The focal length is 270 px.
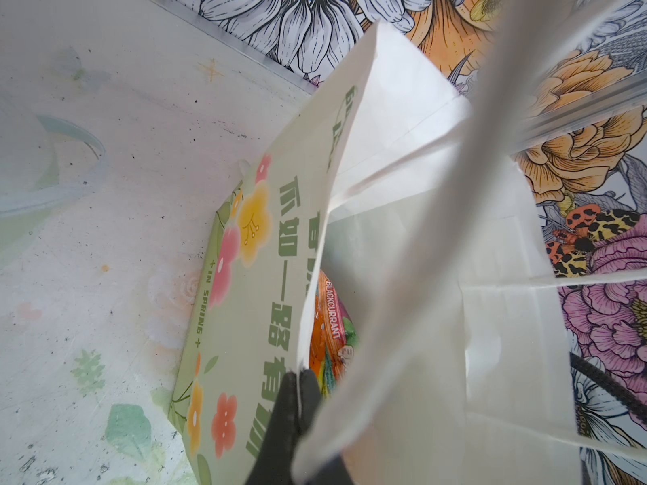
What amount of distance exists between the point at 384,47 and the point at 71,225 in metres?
0.288

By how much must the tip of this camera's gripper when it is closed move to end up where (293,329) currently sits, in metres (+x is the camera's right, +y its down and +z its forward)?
(-0.003, -0.017, 0.009)

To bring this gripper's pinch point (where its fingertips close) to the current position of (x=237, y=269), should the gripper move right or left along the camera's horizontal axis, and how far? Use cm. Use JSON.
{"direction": "left", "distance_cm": 4.6}

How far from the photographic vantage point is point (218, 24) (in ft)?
1.266

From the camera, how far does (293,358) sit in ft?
0.326

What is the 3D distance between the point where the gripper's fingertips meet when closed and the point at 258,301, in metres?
0.051

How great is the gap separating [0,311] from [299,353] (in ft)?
0.865

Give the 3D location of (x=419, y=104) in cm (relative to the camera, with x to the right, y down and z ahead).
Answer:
(4.8, -6.6, 14.2)

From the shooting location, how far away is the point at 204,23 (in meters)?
0.370

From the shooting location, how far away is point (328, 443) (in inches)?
2.60

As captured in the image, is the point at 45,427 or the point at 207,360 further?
the point at 45,427

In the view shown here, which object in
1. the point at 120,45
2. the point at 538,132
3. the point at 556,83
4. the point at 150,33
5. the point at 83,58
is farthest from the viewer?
the point at 538,132

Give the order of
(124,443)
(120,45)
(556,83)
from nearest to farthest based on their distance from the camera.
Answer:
(124,443) → (120,45) → (556,83)

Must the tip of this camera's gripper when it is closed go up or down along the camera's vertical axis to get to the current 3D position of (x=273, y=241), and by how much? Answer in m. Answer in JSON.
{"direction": "up", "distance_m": 0.049}

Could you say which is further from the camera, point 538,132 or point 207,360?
point 538,132

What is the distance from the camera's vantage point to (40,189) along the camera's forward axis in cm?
21.9

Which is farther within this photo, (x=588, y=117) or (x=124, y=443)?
(x=588, y=117)

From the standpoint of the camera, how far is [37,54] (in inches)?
9.12

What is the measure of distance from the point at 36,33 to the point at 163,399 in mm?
353

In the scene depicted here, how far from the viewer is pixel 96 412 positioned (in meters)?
0.223

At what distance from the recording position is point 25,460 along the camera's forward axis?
192mm

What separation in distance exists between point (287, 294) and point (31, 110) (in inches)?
11.99

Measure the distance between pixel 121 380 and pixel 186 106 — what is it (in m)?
0.288

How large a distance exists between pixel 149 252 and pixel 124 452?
0.551 feet

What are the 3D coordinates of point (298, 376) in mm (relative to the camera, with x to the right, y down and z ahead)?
(-9, 41, 89)

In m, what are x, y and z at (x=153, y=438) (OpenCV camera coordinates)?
(-0.159, 0.171, 0.246)

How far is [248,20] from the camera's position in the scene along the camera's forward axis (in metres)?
0.384
